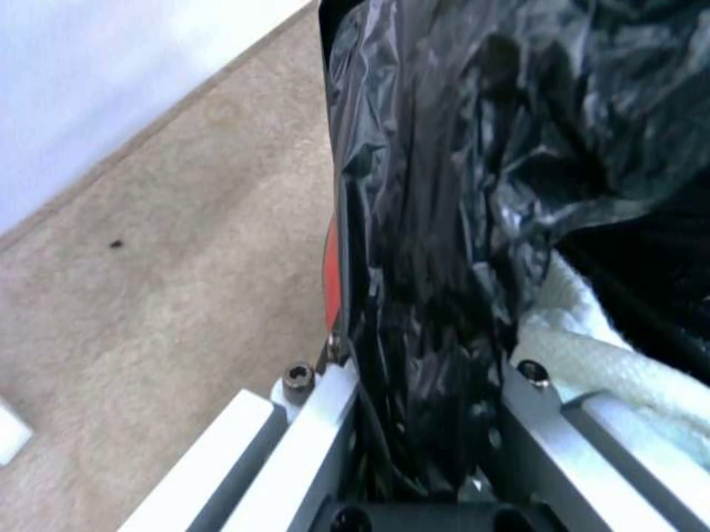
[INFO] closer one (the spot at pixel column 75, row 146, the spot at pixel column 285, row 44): the spot at pixel column 75, row 146
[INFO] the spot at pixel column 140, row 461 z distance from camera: 30.3 cm
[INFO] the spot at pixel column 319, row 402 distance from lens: 7.8 cm
